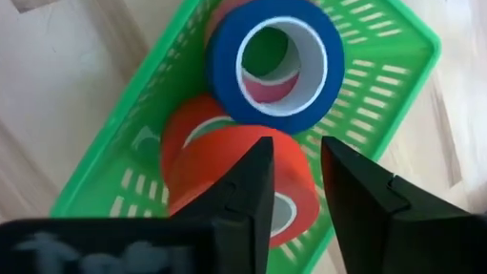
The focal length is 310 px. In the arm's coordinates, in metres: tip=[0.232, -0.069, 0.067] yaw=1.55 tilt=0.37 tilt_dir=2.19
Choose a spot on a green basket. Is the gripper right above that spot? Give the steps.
Green basket: at (114, 188)
Spot straight below the gripper: (279, 135)
Error right in the image ≈ -0.076 m
Error up in the image ≈ -0.037 m
Image right, in the arm's axes = (cos(yaw), sin(yaw)) = (cos(1.55), sin(1.55)) = (0.021, 1.000)
Image up, in the arm's axes = (-sin(yaw), cos(yaw)) = (-1.000, 0.021)
Move = error right × image right + error up × image up = -0.076 × (0.021, 1.000) + (-0.037) × (-1.000, 0.021) = (0.035, -0.077) m
New position = tip + move = (0.232, -0.069) + (0.035, -0.077) = (0.267, -0.146) m
Distance to move = √(0.035² + (-0.077)²) = 0.085 m
Lined up (within 0.02 m)? 0.085 ≥ 0.02, so no
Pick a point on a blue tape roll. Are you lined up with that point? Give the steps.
Blue tape roll: at (286, 12)
Spot straight below the gripper: (279, 135)
Error right in the image ≈ 0.002 m
Error up in the image ≈ 0.052 m
Image right, in the arm's axes = (cos(yaw), sin(yaw)) = (cos(1.55), sin(1.55)) = (0.021, 1.000)
Image up, in the arm's axes = (-sin(yaw), cos(yaw)) = (-1.000, 0.021)
Move = error right × image right + error up × image up = 0.002 × (0.021, 1.000) + 0.052 × (-1.000, 0.021) = (-0.052, 0.003) m
New position = tip + move = (0.232, -0.069) + (-0.052, 0.003) = (0.180, -0.066) m
Distance to move = √((-0.052)² + 0.003²) = 0.052 m
Lined up (within 0.02 m)? 0.052 ≥ 0.02, so no
